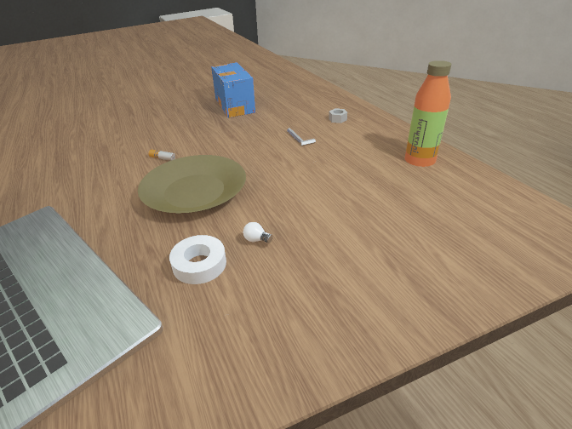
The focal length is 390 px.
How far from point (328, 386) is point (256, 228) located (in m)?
0.208

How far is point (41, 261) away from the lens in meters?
0.460

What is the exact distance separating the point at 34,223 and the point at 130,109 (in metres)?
0.454

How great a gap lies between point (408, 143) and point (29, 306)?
57.5cm

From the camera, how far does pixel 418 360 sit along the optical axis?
365 mm

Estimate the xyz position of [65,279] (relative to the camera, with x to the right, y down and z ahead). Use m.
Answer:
(-0.259, 0.076, 0.435)

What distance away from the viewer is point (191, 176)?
630mm

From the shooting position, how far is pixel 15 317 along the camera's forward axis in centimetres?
39.2

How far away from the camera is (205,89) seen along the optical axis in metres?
0.981

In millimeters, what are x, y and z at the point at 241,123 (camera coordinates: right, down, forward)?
(-95, -190, 802)

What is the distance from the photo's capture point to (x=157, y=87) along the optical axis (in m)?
1.014

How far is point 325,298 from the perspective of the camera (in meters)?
0.425

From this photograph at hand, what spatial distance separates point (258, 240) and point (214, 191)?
0.479 ft

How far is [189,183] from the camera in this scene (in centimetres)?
61.3

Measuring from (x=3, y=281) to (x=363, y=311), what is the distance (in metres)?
0.416

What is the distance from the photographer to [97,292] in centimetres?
41.9

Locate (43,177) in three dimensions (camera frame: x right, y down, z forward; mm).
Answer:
(-428, -66, 650)

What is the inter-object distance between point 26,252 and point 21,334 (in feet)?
0.467
